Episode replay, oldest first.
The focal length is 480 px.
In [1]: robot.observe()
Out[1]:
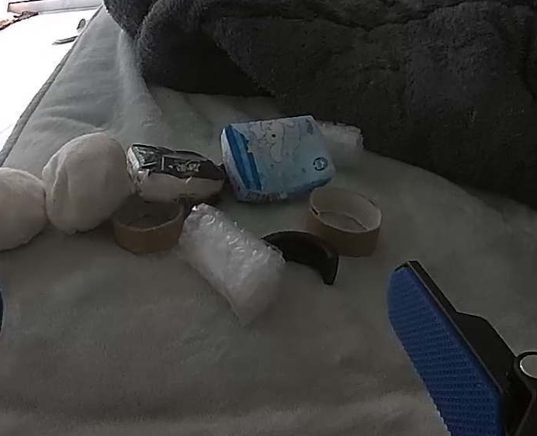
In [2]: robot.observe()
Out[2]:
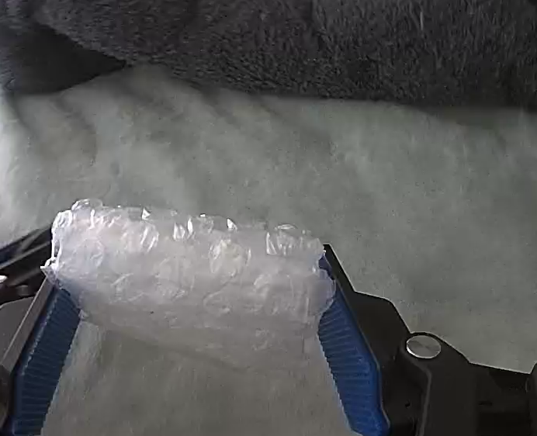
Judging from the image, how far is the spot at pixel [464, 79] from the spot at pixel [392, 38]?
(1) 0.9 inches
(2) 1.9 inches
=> (2)
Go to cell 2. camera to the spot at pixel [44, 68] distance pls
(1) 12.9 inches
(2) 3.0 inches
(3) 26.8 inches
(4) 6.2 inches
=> (1)
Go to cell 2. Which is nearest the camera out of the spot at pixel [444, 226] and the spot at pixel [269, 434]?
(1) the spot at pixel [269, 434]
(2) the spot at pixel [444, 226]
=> (1)
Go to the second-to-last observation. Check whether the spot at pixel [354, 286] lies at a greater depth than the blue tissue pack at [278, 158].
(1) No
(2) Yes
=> (1)
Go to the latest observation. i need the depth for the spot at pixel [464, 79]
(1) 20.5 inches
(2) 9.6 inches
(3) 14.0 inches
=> (2)
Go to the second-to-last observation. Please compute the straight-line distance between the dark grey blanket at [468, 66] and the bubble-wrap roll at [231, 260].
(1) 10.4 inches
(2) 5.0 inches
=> (1)
